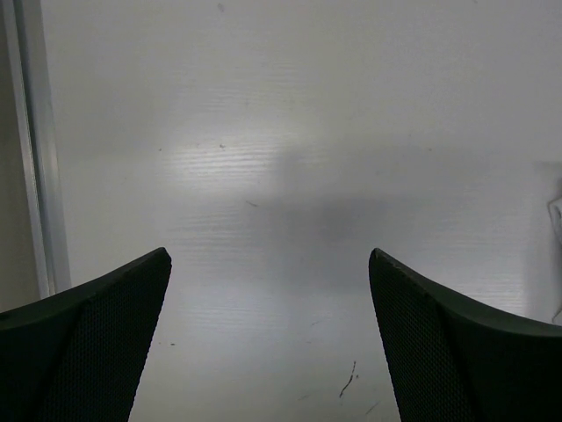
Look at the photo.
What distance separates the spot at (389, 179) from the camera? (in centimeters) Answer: 30.5 centimeters
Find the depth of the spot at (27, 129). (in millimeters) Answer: 303 millimeters
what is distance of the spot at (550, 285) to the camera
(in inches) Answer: 12.4 inches
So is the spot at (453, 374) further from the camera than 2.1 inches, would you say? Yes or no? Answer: yes
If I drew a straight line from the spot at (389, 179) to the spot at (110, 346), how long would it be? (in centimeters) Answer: 26.2 centimeters
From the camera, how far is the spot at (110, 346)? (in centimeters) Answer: 9.7 centimeters
